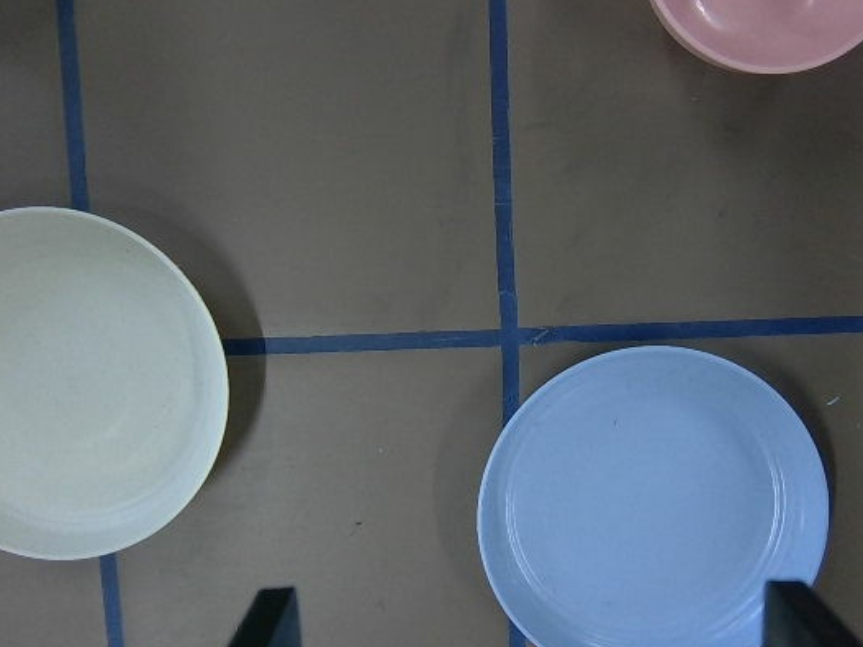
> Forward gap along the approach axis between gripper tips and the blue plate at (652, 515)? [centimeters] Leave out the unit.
28.8
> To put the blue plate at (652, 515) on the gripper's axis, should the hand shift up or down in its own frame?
down
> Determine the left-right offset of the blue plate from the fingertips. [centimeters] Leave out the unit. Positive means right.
+9.6
